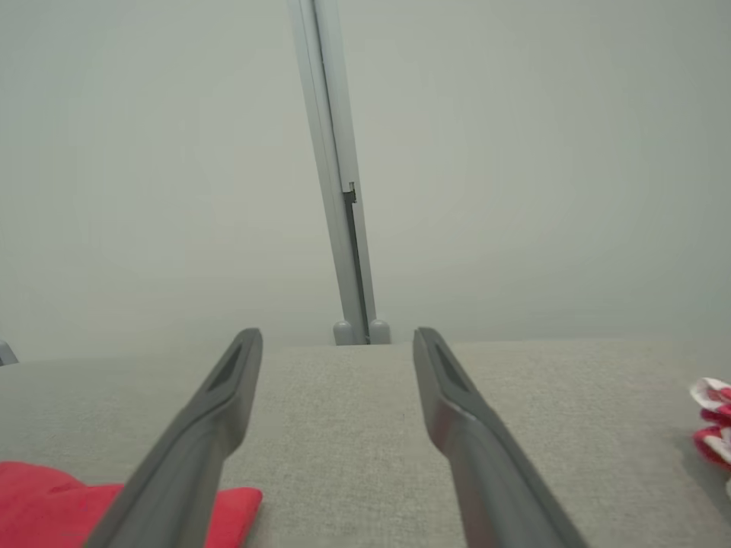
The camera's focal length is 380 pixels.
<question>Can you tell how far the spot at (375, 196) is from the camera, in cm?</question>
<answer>66.0</answer>
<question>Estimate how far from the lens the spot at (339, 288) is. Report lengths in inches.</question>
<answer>29.0</answer>
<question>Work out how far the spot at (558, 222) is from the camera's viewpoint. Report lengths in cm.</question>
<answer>63.3</answer>
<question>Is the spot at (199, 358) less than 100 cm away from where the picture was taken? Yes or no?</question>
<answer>Yes.</answer>
